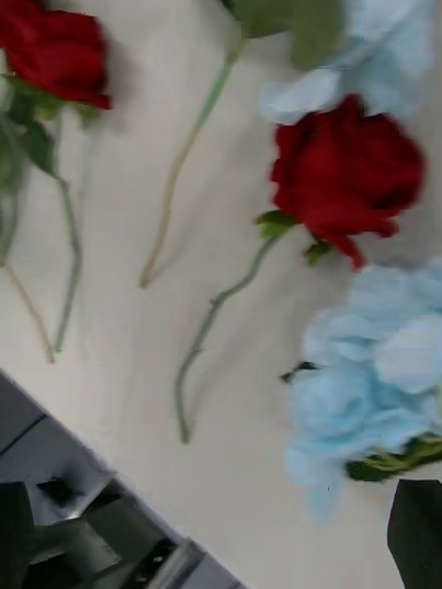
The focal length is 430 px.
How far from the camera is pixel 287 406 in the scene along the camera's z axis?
1.063 ft

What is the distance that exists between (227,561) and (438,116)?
1.293 feet

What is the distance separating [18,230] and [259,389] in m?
0.339

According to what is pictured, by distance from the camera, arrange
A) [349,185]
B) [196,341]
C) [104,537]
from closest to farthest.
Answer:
[349,185], [196,341], [104,537]

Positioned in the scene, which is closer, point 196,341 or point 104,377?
point 196,341

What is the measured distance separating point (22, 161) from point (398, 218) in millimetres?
389

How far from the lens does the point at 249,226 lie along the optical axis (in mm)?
311

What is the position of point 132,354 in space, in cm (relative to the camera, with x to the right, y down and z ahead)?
(-8.6, 5.8, 41.5)

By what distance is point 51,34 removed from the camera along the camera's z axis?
0.978ft

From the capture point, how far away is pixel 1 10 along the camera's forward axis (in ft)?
1.074

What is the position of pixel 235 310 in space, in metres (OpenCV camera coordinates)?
(0.011, 0.012, 0.334)

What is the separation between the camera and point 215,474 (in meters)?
0.385

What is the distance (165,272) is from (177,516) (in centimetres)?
24.5

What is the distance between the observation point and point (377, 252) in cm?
26.4

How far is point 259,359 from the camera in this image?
33.0 cm

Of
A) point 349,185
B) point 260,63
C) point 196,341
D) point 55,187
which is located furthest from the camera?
point 55,187

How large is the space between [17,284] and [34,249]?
0.214 ft

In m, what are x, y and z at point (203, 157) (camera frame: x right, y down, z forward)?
(-0.013, -0.103, 0.320)

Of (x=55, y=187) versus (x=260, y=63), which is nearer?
(x=260, y=63)

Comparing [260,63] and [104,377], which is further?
[104,377]

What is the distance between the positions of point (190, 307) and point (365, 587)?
0.242 m

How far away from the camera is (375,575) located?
0.313 m

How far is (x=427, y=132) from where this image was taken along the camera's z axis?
9.26 inches
